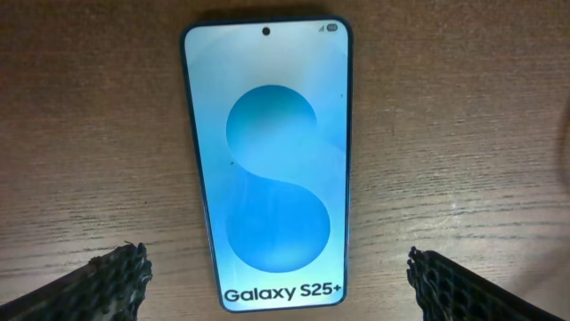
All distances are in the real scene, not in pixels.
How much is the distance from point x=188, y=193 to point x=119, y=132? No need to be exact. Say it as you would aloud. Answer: five centimetres
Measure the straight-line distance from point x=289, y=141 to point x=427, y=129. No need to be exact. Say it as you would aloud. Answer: eight centimetres
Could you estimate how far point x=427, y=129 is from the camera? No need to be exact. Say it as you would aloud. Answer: fifteen centimetres
